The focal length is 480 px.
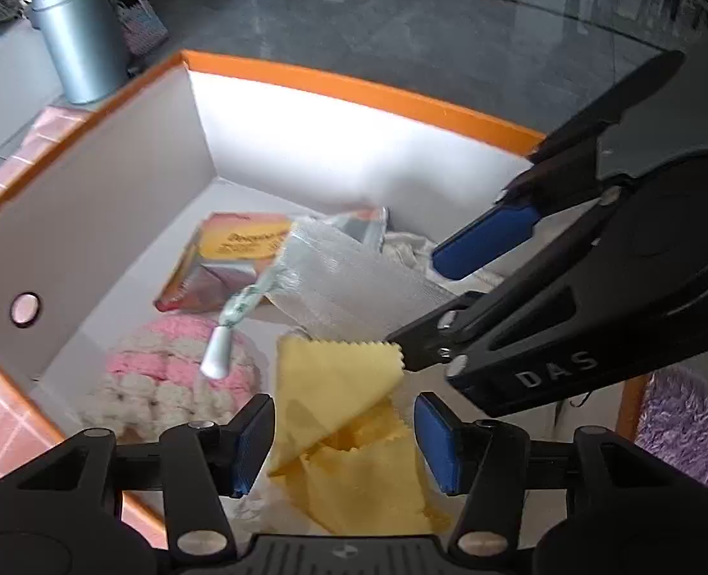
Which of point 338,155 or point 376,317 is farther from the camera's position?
point 338,155

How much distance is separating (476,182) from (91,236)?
22.1 centimetres

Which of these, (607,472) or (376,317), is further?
(376,317)

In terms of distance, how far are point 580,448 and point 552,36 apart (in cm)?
180.9

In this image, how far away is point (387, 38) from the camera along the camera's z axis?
138.6cm

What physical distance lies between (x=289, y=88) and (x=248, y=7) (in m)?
1.693

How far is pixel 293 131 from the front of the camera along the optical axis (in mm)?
283

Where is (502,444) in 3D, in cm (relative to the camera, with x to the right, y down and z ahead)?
(3.1, 3.3, 9.3)

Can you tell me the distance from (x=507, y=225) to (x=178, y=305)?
6.91 inches

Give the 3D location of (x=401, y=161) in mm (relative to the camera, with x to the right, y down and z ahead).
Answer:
(27, -71, 261)

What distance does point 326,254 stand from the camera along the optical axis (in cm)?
20.3

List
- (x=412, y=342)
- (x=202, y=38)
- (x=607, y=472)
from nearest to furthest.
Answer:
(x=607, y=472), (x=412, y=342), (x=202, y=38)

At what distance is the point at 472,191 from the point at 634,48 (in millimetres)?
1860

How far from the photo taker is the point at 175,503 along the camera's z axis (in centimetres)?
6.8

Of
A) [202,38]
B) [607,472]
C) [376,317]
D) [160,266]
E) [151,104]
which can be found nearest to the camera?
[607,472]

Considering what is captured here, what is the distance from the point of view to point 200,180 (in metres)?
0.326

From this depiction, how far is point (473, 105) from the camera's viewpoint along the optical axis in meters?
1.148

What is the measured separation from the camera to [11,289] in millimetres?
207

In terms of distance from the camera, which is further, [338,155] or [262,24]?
[262,24]

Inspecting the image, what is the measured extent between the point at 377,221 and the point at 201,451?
21.8cm

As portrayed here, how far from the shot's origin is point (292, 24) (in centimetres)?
147.2

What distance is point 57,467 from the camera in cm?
7.3

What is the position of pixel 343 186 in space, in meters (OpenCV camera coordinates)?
(-0.007, -0.064, 0.301)
